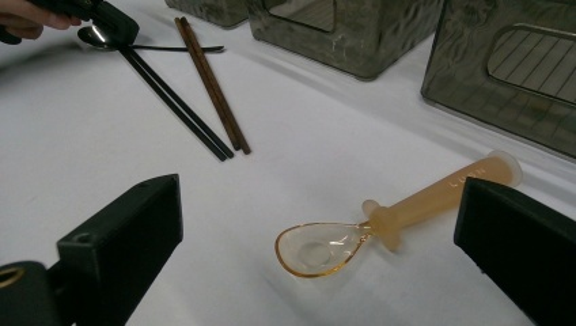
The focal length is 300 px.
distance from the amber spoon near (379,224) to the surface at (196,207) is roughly ten centimetres
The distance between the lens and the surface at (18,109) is twenty-eight centimetres.
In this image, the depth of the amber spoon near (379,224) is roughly fourteen centimetres.
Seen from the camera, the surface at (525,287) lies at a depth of seven centimetres.
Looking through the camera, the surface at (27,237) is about eighteen centimetres away.
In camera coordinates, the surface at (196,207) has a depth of seventeen centimetres.
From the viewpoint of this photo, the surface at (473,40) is sixteen centimetres away.
